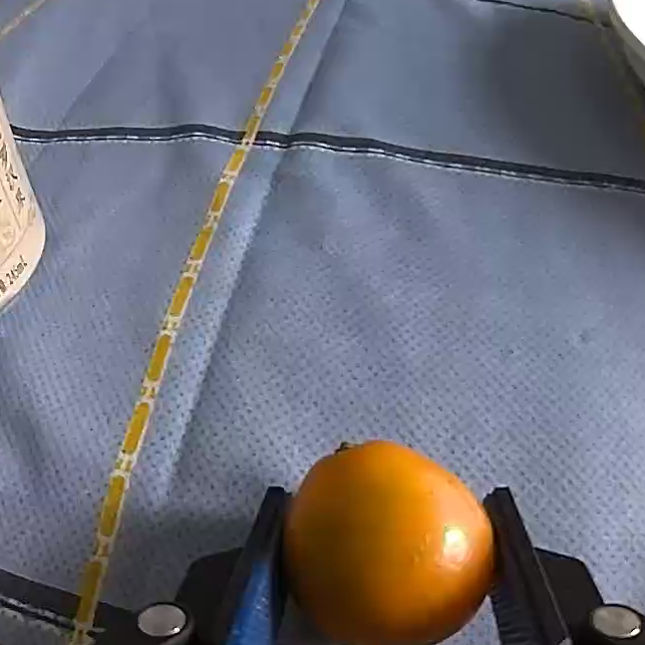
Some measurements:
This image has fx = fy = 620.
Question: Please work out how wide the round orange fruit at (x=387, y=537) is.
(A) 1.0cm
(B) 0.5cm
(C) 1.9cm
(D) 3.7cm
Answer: D

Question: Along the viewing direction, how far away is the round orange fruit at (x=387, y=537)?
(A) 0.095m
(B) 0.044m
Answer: A

